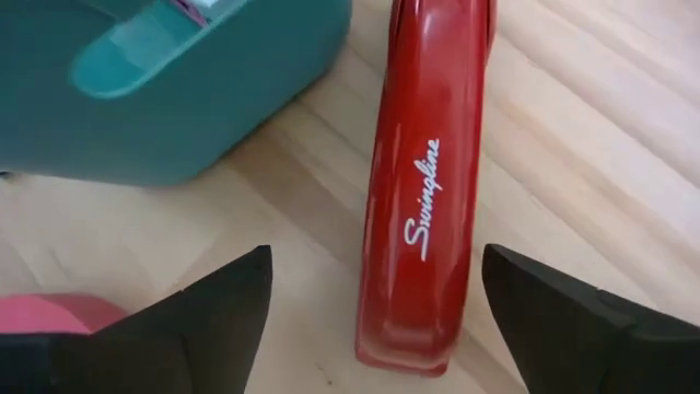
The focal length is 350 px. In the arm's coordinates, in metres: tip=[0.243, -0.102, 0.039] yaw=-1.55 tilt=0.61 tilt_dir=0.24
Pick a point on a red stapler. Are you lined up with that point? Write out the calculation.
Red stapler: at (417, 253)
Where the gripper would land if lowered straight down: (382, 260)
Offset right in the image ≈ 0.010 m
Offset up in the image ≈ 0.002 m
Image right, in the arm's axes = (cos(yaw), sin(yaw)) = (cos(-1.55), sin(-1.55)) = (0.021, -1.000)
Image up, in the arm's axes = (-sin(yaw), cos(yaw)) = (1.000, 0.021)
Move = offset right * image right + offset up * image up = 0.010 * (0.021, -1.000) + 0.002 * (1.000, 0.021) = (0.002, -0.010) m
New position = tip + move = (0.243, -0.102) + (0.002, -0.010) = (0.245, -0.112) m
Length of the move = sqrt(0.002^2 + (-0.010)^2) = 0.010 m
Lined up (within 0.02 m)? 0.010 < 0.02, so yes
